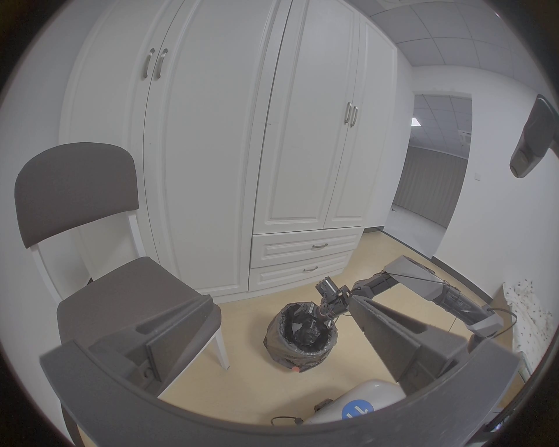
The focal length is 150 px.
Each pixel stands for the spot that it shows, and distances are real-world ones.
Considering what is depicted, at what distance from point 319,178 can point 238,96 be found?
1.537 ft

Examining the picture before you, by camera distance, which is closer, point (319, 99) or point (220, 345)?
point (220, 345)

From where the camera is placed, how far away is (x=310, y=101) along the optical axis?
1.591 feet

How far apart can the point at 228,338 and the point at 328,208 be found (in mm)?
821

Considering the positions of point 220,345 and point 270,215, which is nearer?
point 220,345

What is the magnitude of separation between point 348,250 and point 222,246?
2.833 ft

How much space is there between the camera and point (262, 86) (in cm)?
40.0

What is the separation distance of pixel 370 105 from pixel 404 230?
301.0cm

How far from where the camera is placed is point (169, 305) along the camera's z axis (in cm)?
28.0

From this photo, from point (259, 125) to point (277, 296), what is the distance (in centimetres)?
89.8

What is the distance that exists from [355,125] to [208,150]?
679 mm

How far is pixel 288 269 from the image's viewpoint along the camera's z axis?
84.1 cm

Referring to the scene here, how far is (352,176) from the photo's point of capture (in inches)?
29.42

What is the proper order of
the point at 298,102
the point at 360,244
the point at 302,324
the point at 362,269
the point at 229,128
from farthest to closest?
the point at 360,244, the point at 362,269, the point at 302,324, the point at 298,102, the point at 229,128

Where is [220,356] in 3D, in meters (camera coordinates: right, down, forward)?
(-0.198, 0.450, 0.389)

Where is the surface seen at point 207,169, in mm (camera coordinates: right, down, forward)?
(-238, -184, 459)

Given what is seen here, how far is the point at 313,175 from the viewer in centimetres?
64.5

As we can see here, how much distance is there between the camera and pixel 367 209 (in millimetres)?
937

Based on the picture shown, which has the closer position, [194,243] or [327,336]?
[327,336]

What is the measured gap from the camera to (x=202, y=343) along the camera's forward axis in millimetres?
236

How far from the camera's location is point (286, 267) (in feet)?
2.714

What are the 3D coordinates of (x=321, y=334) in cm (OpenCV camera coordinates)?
(16.8, 43.1, 49.7)

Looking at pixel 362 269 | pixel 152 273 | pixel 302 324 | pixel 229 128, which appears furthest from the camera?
pixel 362 269
